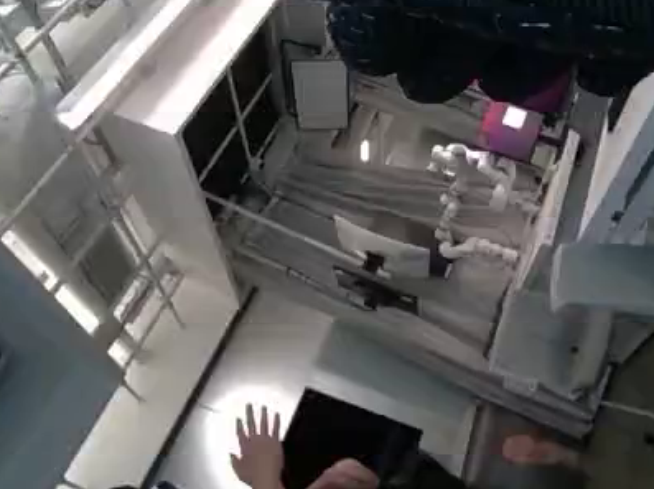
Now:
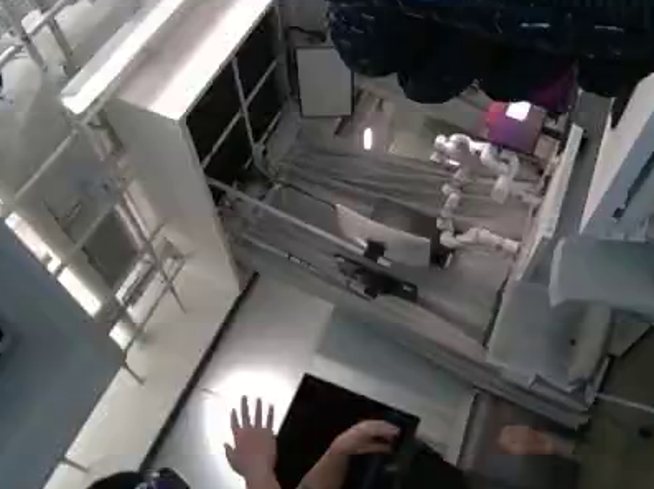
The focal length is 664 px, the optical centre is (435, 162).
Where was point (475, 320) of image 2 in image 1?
[476, 330]
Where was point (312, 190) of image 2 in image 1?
[310, 203]
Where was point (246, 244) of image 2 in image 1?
[244, 259]
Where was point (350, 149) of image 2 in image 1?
[347, 161]
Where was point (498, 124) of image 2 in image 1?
[494, 133]
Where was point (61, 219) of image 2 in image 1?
[58, 236]
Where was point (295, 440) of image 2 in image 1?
[296, 456]
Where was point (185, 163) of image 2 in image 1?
[182, 178]
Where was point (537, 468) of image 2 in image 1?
[542, 478]
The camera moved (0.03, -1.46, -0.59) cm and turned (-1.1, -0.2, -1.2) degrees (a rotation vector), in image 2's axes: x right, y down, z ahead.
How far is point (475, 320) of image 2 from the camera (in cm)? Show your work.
Match in image 1: (476, 330)
Lens distortion: small
Without the rotation = (476, 330) rotated by (1.1, 0.2, 1.2) degrees = (475, 317)
Disparity in y = 317 - 320 = -3 px, too small to triangulate
Depth ≈ 432.0 cm
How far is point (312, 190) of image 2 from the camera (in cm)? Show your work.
Match in image 1: (310, 203)
Lens distortion: small
Without the rotation = (310, 203) rotated by (1.1, 0.2, 1.2) degrees = (312, 188)
Disparity in y = 188 - 190 = -2 px, too small to triangulate
Depth ≈ 476.6 cm
